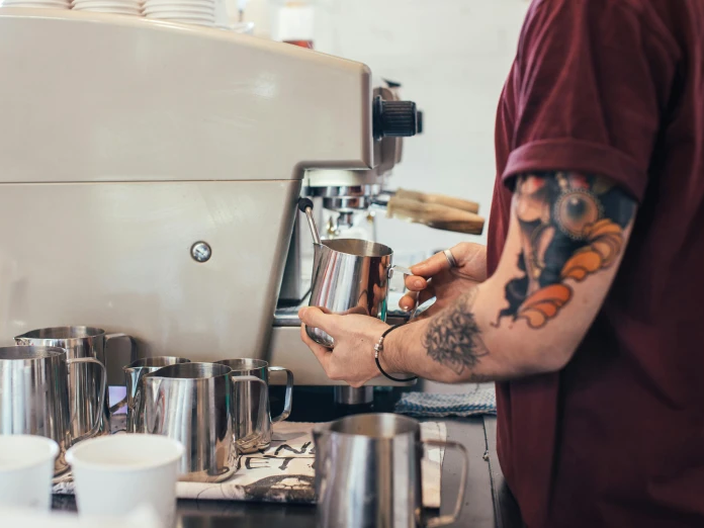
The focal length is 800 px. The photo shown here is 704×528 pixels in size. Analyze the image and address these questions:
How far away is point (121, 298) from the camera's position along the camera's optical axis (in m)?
1.18

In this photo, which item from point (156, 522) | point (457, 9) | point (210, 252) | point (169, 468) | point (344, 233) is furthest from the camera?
point (457, 9)

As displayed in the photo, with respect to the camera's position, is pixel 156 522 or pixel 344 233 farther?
pixel 344 233

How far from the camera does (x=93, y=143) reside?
1.15m

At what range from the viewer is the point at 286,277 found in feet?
4.35

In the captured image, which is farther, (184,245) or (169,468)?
(184,245)

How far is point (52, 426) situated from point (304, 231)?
0.64 meters

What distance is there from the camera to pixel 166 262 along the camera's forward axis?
117cm

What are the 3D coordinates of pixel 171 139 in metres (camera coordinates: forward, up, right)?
(1.14, 0.18, -0.26)

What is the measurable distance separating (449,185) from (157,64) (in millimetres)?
2183

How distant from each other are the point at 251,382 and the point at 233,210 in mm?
263

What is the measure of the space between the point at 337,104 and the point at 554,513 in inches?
23.5

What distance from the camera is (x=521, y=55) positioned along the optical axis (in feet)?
2.61

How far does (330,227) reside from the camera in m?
1.78

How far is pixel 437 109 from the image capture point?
126 inches

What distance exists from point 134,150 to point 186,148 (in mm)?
77

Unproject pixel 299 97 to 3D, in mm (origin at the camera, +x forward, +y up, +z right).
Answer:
(1115, 231, -72)

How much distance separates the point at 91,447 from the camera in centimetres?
71

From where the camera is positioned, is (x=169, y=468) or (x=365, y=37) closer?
(x=169, y=468)

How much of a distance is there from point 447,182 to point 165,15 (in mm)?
2086

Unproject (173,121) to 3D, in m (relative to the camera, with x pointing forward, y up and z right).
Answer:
(1.14, 0.20, -0.25)

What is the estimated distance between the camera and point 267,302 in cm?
116

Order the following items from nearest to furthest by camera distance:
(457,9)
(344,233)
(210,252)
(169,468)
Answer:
1. (169,468)
2. (210,252)
3. (344,233)
4. (457,9)
